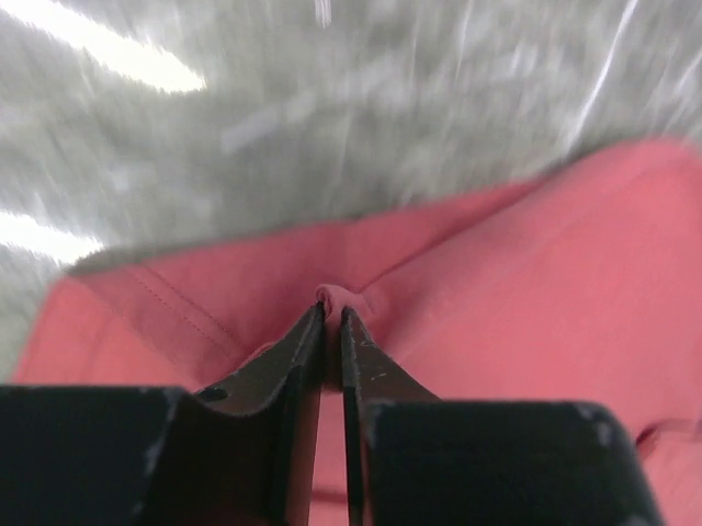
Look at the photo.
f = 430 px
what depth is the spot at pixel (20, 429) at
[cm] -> 3.2 cm
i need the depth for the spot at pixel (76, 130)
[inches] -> 6.0 in
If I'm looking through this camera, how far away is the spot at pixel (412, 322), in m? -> 0.213 m
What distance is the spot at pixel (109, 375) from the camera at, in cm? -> 17.6 cm
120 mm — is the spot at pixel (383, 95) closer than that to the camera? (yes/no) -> No
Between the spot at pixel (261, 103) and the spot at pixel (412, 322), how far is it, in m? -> 0.122 m
